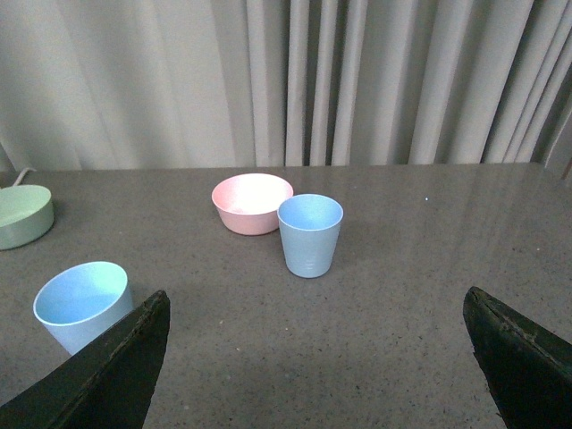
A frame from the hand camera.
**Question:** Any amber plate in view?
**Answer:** no

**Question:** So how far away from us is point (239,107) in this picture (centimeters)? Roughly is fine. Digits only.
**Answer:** 64

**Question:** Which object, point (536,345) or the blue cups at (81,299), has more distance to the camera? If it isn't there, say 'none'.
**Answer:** blue cups at (81,299)

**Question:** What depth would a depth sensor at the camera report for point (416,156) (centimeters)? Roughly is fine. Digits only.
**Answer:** 71

